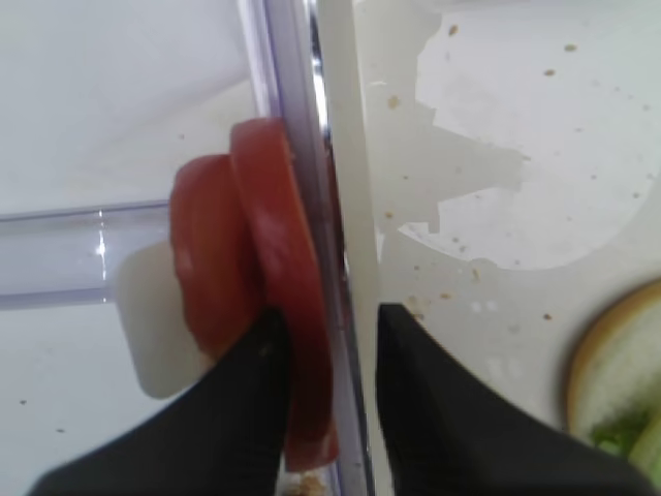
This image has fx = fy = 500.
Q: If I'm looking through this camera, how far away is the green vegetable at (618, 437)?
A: 161 millimetres
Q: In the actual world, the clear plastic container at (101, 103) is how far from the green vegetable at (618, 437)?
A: 194 millimetres
